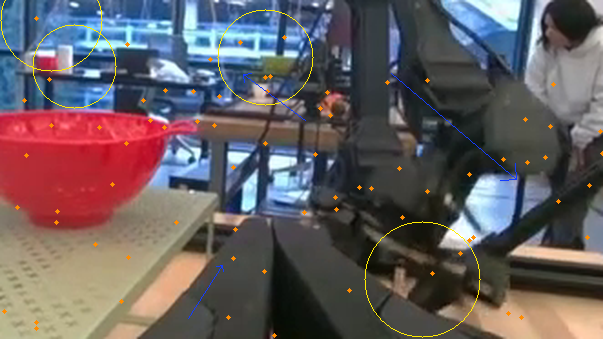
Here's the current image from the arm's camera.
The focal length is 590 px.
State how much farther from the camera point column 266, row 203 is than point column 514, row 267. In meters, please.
2.40 metres
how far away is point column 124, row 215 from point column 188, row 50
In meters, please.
4.17 metres
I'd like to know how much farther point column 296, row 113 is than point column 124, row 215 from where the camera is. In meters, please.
1.74 metres
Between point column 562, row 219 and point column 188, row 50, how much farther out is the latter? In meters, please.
3.72 metres
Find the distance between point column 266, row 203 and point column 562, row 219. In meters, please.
2.50 metres
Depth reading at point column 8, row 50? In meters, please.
4.51 metres
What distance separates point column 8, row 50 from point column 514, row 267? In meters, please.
4.71 metres
